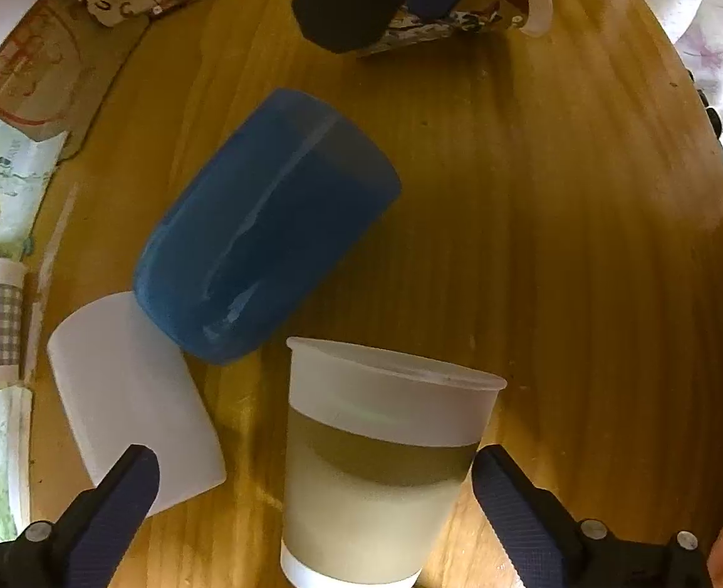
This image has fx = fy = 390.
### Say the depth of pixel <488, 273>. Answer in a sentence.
The distance between the lens and pixel <488, 273> is 16.2 cm.

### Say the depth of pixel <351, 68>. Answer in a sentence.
The distance between the lens and pixel <351, 68> is 20.2 cm.

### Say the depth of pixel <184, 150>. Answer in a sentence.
The distance between the lens and pixel <184, 150> is 20.6 cm.

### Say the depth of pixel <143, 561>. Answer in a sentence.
The distance between the lens and pixel <143, 561> is 15.0 cm.

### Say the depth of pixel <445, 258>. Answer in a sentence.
The distance between the lens and pixel <445, 258> is 16.6 cm.

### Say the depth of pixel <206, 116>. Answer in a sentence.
The distance between the lens and pixel <206, 116> is 21.0 cm.

